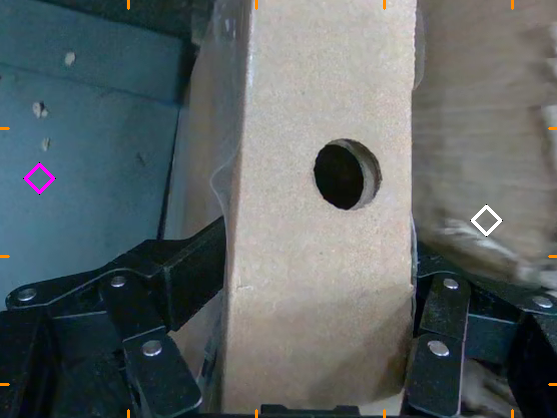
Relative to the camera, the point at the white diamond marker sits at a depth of 13 centimetres.
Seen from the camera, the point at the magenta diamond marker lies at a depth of 28 centimetres.
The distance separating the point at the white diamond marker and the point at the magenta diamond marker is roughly 27 centimetres.
